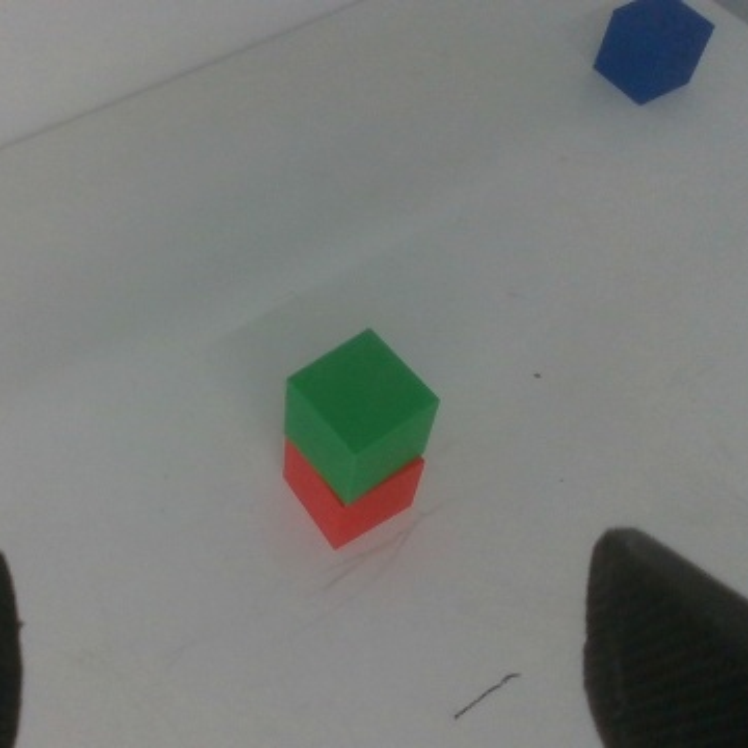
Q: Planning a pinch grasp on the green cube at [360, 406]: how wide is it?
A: 0.065 metres
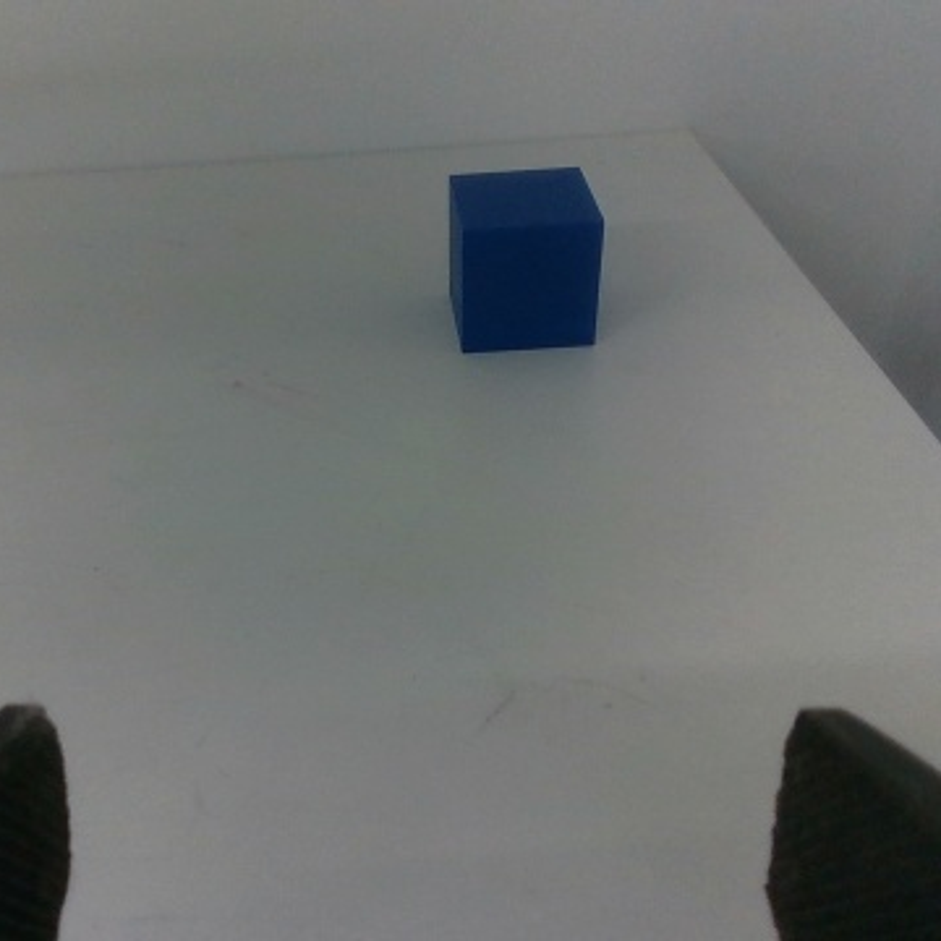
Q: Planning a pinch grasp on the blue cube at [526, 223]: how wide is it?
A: 0.054 metres
